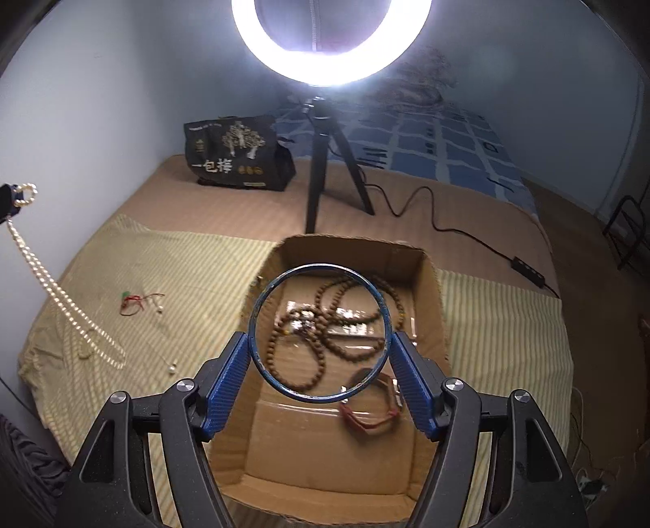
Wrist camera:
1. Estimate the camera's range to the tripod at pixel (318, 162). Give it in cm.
31.3 centimetres
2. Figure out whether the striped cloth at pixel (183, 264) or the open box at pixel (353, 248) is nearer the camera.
the open box
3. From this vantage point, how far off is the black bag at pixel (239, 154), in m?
0.418 metres
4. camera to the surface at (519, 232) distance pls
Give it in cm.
35.5 centimetres
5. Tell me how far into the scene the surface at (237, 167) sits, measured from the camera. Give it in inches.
17.1 inches
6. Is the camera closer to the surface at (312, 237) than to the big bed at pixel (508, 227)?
yes
